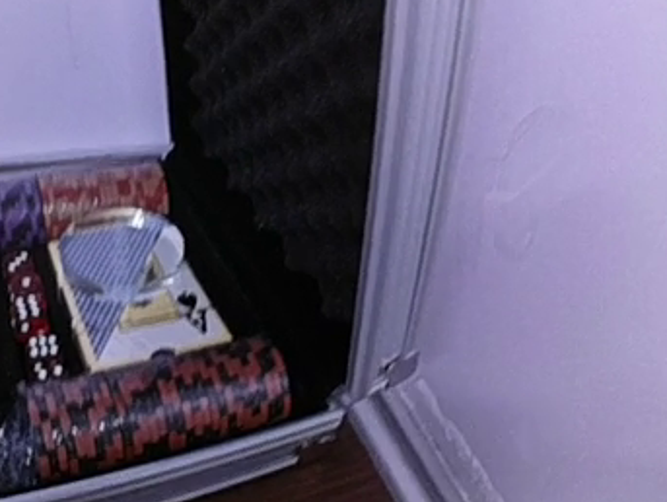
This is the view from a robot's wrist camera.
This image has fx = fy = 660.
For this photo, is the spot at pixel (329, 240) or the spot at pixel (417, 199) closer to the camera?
Checking the spot at pixel (329, 240) against the spot at pixel (417, 199), the one with less depth is the spot at pixel (417, 199).
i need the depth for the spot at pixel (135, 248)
In this image, the depth of the spot at pixel (135, 248) is roughly 30.8 cm.
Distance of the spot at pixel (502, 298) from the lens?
The photo places the spot at pixel (502, 298) at a depth of 28.5 cm.
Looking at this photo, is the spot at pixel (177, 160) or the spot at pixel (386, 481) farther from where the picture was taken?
Between the spot at pixel (177, 160) and the spot at pixel (386, 481), the one lying at greater depth is the spot at pixel (177, 160).
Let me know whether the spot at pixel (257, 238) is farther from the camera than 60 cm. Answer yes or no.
No.
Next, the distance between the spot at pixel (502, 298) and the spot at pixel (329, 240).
From the spot at pixel (502, 298) to the spot at pixel (329, 240) it is 8.5 cm.
